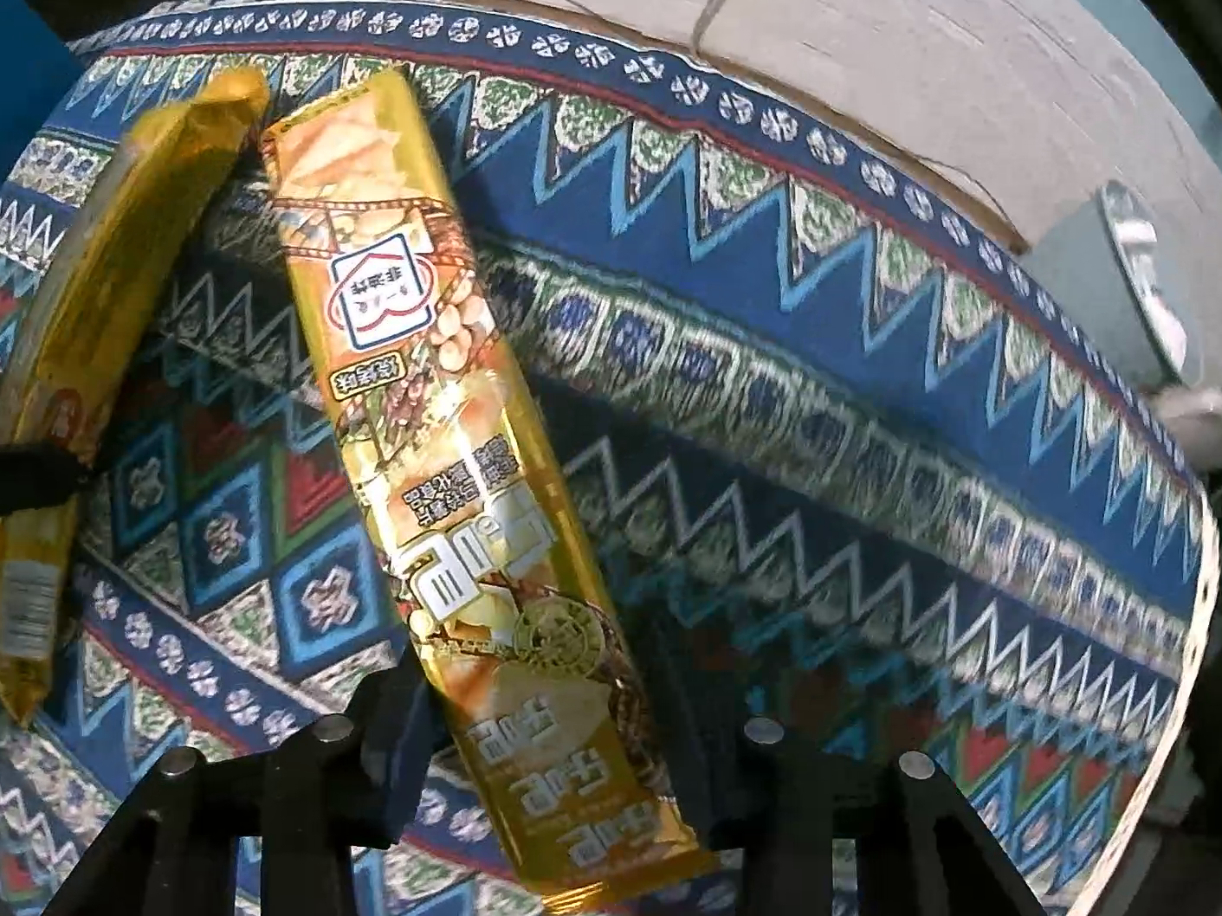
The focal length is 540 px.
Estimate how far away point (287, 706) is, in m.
0.123
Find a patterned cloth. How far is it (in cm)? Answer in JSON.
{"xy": [830, 430], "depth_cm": 12.1}
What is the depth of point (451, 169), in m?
0.123
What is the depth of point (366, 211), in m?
0.099
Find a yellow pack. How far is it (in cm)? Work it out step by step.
Position in the image: (449, 461)
Edges: (373, 537), (558, 465)
Apparent span = √((558 - 373)² + (537 - 465)²) = 199 px
True span ≈ 3.7 cm
Depth = focal length · true span / apparent span = 540 · 3.7 / 199 = 10.0 cm
